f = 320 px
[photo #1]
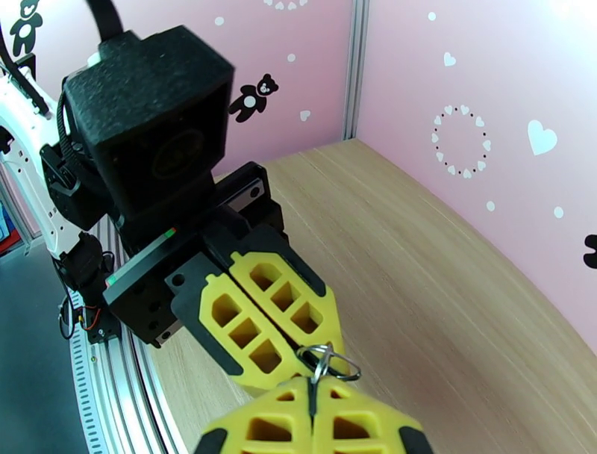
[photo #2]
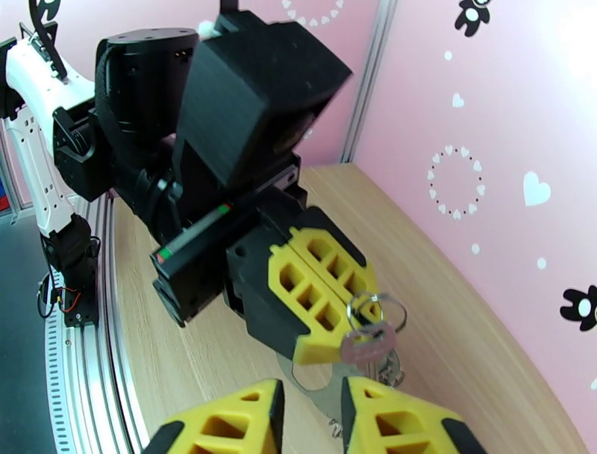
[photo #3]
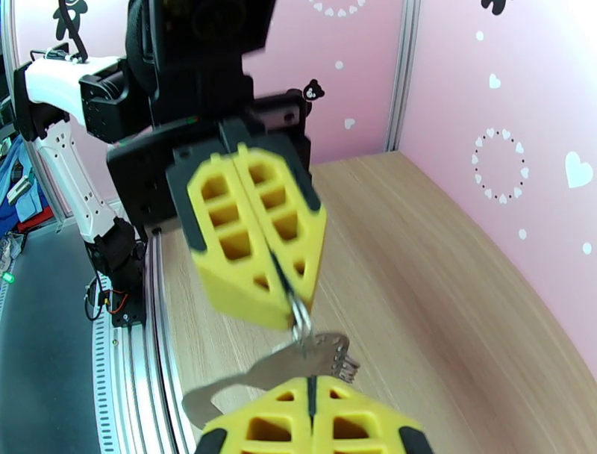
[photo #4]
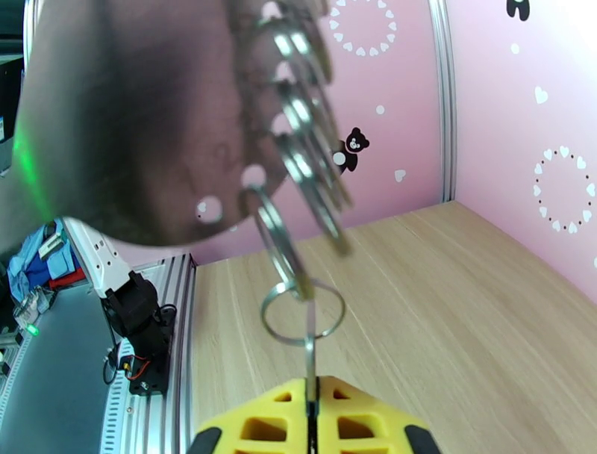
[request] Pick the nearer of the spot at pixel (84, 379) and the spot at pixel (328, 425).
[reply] spot at pixel (328, 425)
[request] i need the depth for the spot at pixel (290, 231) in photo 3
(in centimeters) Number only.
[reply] 11.6
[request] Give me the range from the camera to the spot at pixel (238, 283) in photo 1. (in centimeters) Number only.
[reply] 12.0
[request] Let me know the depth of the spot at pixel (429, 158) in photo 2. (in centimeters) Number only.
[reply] 72.2
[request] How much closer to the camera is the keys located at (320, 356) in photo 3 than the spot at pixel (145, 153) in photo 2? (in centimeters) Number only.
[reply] 4.3
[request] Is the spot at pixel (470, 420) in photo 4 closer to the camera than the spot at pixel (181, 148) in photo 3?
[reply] nope
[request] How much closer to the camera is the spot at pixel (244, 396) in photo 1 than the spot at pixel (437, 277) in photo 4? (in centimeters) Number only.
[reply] 16.6
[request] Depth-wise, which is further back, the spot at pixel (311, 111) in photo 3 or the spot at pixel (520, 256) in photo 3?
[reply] spot at pixel (311, 111) in photo 3
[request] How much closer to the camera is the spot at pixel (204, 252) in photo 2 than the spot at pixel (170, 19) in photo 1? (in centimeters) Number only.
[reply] 38.7
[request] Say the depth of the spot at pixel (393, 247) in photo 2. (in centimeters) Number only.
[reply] 69.4
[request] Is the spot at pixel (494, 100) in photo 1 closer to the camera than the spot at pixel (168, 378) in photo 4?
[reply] nope
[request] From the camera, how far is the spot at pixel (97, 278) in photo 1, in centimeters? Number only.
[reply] 43.2
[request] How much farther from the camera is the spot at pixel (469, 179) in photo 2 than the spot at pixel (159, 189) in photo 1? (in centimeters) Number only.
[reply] 54.3
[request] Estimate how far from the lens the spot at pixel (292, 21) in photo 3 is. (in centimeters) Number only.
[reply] 62.2
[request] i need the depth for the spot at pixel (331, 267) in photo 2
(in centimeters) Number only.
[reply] 14.6
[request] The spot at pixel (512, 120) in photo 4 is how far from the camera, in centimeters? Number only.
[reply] 54.0
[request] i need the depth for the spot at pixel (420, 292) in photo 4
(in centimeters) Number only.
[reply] 51.9
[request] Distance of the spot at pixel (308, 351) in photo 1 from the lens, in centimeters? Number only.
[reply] 11.0
